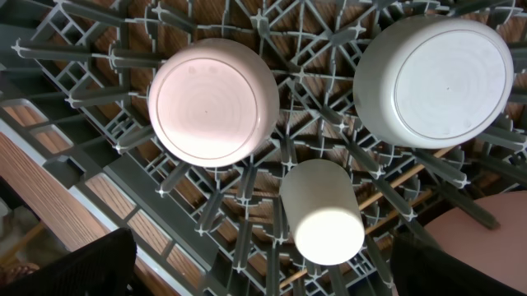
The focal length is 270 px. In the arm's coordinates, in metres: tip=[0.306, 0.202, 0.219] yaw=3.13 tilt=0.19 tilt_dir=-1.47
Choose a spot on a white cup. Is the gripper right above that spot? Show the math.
White cup: at (319, 200)
Going straight down, the gripper lands at: (266, 143)
Error right in the image ≈ 0.042 m
Error up in the image ≈ -0.040 m
Image right, in the arm's axes = (cos(yaw), sin(yaw)) = (cos(3.13), sin(3.13)) = (-1.000, 0.012)
Image up, in the arm's axes = (-sin(yaw), cos(yaw)) = (-0.012, -1.000)
Move = error right × image right + error up × image up = 0.042 × (-1.000, 0.012) + (-0.040) × (-0.012, -1.000) = (-0.042, 0.041) m
Goal = tip + move = (0.306, 0.202) + (-0.042, 0.041) = (0.264, 0.243) m
Distance to move = √((-0.042)² + 0.041²) = 0.059 m
Lined up (within 0.02 m)? 0.059 ≥ 0.02, so no
